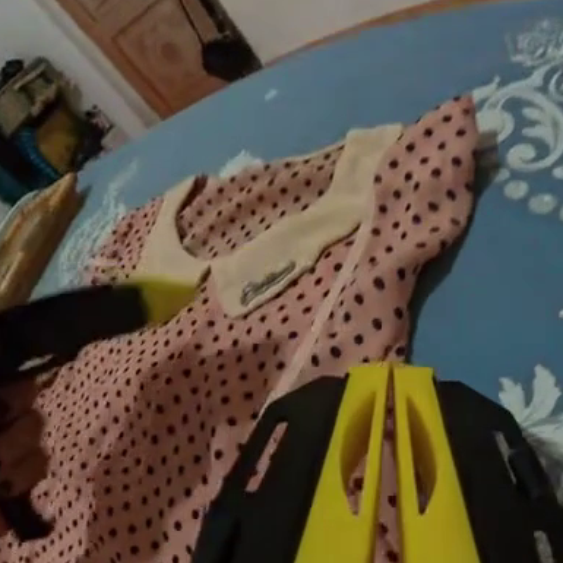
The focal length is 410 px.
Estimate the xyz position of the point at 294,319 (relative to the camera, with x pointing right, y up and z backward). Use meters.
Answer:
(0.012, -0.036, -0.402)

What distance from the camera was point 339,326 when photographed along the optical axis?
0.354 metres

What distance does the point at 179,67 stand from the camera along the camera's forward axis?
3517 millimetres

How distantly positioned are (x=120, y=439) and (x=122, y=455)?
0.026 meters

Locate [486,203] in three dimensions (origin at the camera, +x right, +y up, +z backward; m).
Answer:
(0.188, 0.081, -0.358)

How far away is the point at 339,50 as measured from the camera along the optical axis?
0.804 metres

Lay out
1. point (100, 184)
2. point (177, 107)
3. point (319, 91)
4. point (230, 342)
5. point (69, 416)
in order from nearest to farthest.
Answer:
point (230, 342), point (69, 416), point (319, 91), point (100, 184), point (177, 107)

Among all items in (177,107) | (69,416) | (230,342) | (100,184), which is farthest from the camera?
(177,107)

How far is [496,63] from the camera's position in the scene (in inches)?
19.75

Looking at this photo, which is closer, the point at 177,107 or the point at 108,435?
the point at 108,435

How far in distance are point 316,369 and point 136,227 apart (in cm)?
55.2

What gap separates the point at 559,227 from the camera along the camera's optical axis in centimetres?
29.6

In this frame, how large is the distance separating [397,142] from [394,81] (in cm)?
24.0

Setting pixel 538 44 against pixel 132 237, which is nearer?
pixel 538 44

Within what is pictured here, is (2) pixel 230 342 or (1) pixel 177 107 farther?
(1) pixel 177 107

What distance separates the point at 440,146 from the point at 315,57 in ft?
1.912

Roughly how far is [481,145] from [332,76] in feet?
1.352

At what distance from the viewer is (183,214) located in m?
0.678

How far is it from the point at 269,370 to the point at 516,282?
0.770 ft

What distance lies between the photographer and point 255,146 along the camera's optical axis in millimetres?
717

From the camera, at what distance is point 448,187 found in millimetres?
370

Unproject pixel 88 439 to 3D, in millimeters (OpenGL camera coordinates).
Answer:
(-263, -188, -492)

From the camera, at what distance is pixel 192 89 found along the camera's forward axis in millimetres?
3668
